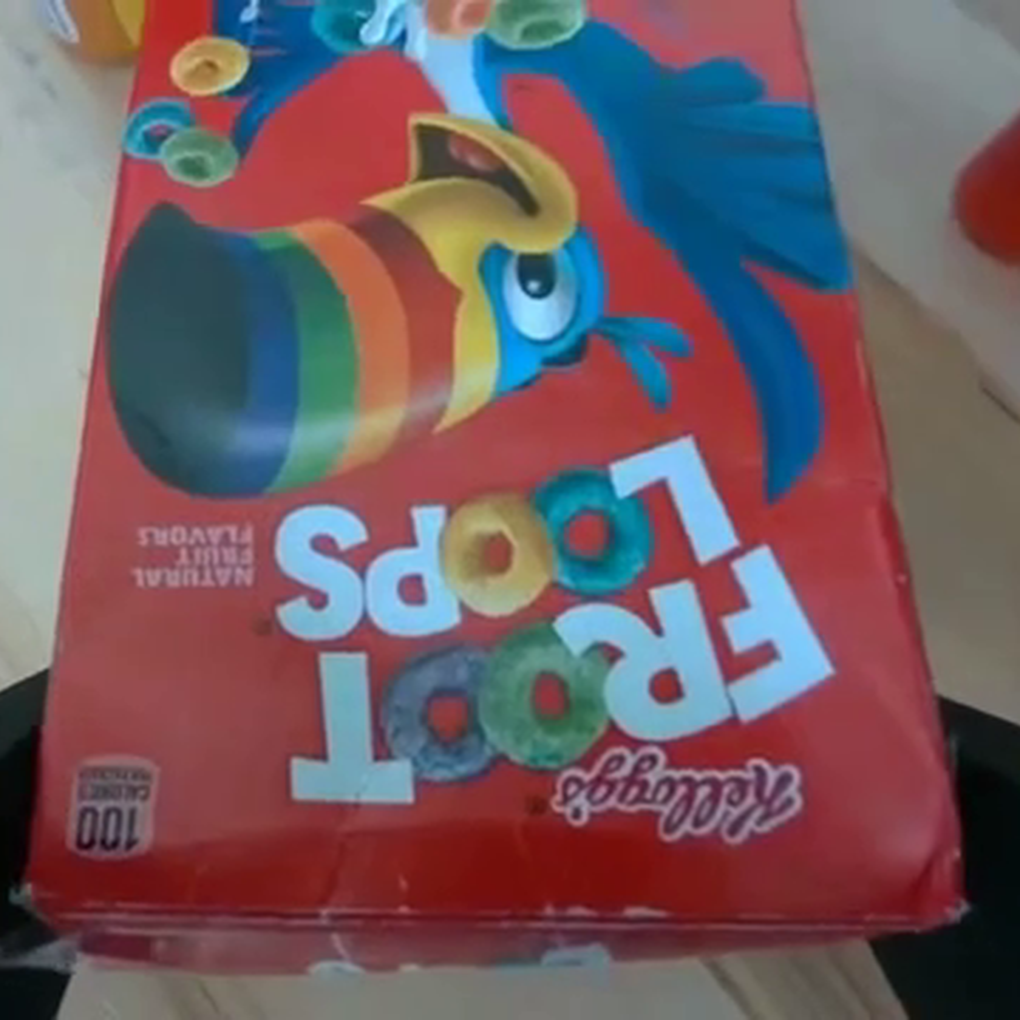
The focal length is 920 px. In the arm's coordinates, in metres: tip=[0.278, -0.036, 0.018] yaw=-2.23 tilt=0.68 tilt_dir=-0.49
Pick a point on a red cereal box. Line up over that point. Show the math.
Red cereal box: at (494, 718)
Spot straight below the gripper: (463, 679)
Gap right in the image ≈ 0.004 m
Gap up in the image ≈ -0.008 m
Image right, in the arm's axes = (cos(yaw), sin(yaw)) = (cos(-2.23), sin(-2.23)) = (-0.612, -0.790)
Image up, in the arm's axes = (-sin(yaw), cos(yaw)) = (0.790, -0.612)
Move = gap right * image right + gap up * image up = 0.004 * (-0.612, -0.790) + (-0.008) * (0.790, -0.612) = (-0.009, 0.002) m
Target = tip + move = (0.278, -0.036) + (-0.009, 0.002) = (0.269, -0.034) m
Distance to move = sqrt((-0.009)^2 + 0.002^2) = 0.009 m
Lined up already (within 0.02 m)? 0.009 < 0.02, so yes
